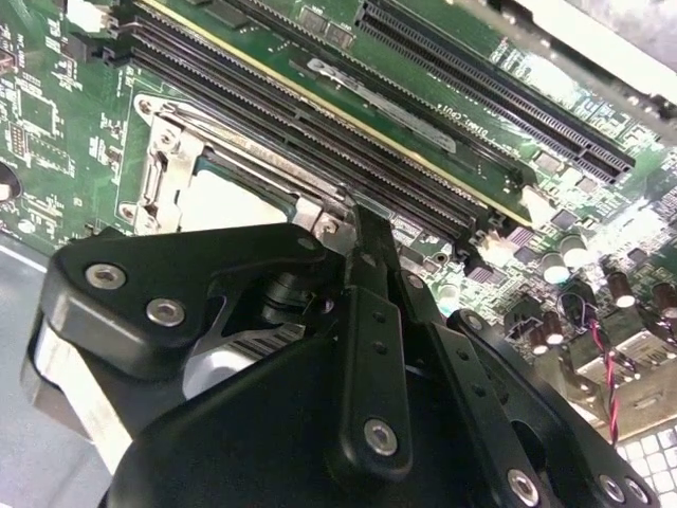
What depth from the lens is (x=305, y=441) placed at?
0.06 meters

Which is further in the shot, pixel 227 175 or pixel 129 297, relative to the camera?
pixel 227 175

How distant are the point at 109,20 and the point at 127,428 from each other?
0.405 feet

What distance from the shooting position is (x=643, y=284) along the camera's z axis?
0.15 m

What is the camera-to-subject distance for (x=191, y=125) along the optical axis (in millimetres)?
154

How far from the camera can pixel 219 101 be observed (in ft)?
0.48

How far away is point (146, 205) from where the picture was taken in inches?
7.16

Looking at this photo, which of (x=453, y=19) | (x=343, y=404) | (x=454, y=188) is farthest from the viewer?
(x=454, y=188)

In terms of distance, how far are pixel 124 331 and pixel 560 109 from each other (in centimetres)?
12.7

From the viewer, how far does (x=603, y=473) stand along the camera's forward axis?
0.08m

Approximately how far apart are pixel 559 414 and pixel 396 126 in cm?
8.2

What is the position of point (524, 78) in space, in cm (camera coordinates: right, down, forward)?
(5.5, -5.1, 12.2)

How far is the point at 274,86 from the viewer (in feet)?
0.47

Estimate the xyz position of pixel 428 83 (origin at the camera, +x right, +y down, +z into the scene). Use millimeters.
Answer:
(29, -52, 129)

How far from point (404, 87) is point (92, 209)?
15.7 centimetres

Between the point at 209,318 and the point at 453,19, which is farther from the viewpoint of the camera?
the point at 453,19

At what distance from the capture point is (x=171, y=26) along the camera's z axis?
13.6 cm

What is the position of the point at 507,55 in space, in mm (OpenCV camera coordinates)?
(49, -56, 119)

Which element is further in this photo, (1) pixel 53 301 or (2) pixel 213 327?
(2) pixel 213 327

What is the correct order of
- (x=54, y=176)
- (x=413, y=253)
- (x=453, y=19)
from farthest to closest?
1. (x=54, y=176)
2. (x=413, y=253)
3. (x=453, y=19)

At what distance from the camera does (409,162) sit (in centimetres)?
14.7

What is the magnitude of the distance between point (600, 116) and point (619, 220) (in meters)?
0.04

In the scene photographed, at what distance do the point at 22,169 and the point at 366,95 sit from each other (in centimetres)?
17.4
